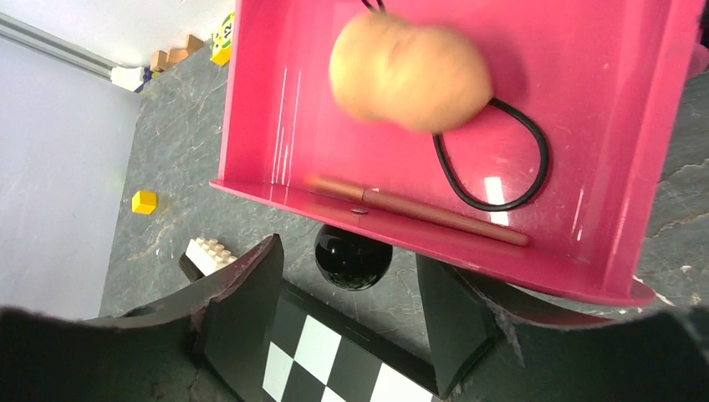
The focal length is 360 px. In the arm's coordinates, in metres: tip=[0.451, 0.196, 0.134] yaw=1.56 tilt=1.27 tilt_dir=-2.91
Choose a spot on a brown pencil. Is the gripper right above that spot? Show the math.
Brown pencil: at (418, 209)
Going straight down, the gripper lands at: (348, 242)
Error right in the image ≈ 0.024 m
Error up in the image ≈ 0.014 m
Image right, in the arm's axes = (cos(yaw), sin(yaw)) = (cos(1.56), sin(1.56)) = (0.011, 1.000)
Image up, in the arm's axes = (-sin(yaw), cos(yaw)) = (-1.000, 0.011)
Move = error right · image right + error up · image up = 0.024 · (0.011, 1.000) + 0.014 · (-1.000, 0.011) = (-0.014, 0.024) m
Goal = tip + move = (0.451, 0.196) + (-0.014, 0.024) = (0.437, 0.220) m
Distance to move = √((-0.014)² + 0.024²) = 0.028 m
Lined up (within 0.02 m)? 0.028 ≥ 0.02, so no
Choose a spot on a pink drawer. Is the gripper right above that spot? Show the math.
Pink drawer: at (276, 100)
Going straight down, the gripper lands at: (348, 242)
Error right in the image ≈ -0.043 m
Error up in the image ≈ 0.080 m
Image right, in the arm's axes = (cos(yaw), sin(yaw)) = (cos(1.56), sin(1.56)) = (0.011, 1.000)
Image up, in the arm's axes = (-sin(yaw), cos(yaw)) = (-1.000, 0.011)
Move = error right · image right + error up · image up = -0.043 · (0.011, 1.000) + 0.080 · (-1.000, 0.011) = (-0.080, -0.042) m
Goal = tip + move = (0.451, 0.196) + (-0.080, -0.042) = (0.371, 0.154) m
Distance to move = √((-0.080)² + (-0.042)²) = 0.090 m
Lined up (within 0.02 m)? 0.090 ≥ 0.02, so no
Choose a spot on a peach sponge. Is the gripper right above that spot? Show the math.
Peach sponge: at (410, 65)
Going straight down, the gripper lands at: (348, 242)
Error right in the image ≈ 0.038 m
Error up in the image ≈ 0.062 m
Image right, in the arm's axes = (cos(yaw), sin(yaw)) = (cos(1.56), sin(1.56)) = (0.011, 1.000)
Image up, in the arm's axes = (-sin(yaw), cos(yaw)) = (-1.000, 0.011)
Move = error right · image right + error up · image up = 0.038 · (0.011, 1.000) + 0.062 · (-1.000, 0.011) = (-0.062, 0.039) m
Goal = tip + move = (0.451, 0.196) + (-0.062, 0.039) = (0.389, 0.235) m
Distance to move = √((-0.062)² + 0.039²) = 0.073 m
Lined up (within 0.02 m)? 0.073 ≥ 0.02, so no
